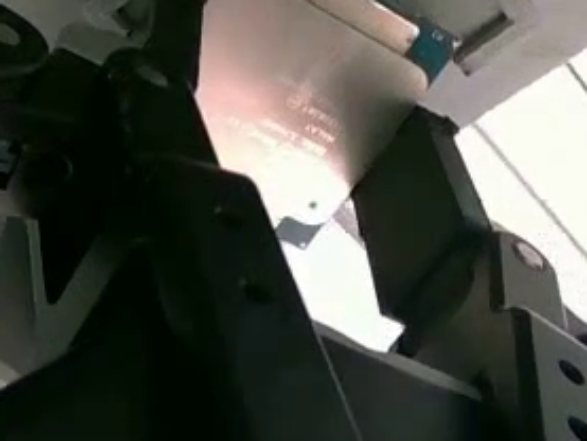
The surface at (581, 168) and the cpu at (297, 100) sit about 84 millimetres from each other.
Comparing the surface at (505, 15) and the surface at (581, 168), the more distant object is the surface at (581, 168).
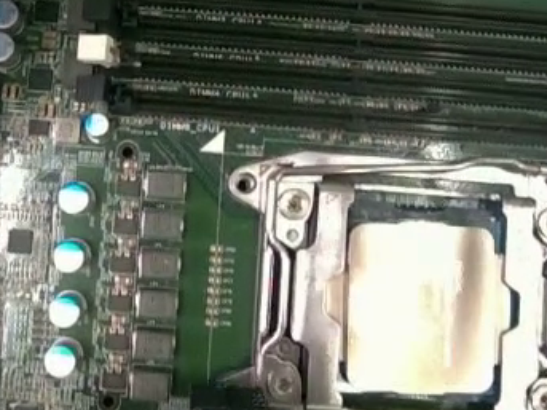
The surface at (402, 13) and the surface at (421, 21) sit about 6 millimetres from each other.
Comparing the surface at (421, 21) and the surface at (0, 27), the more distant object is the surface at (421, 21).
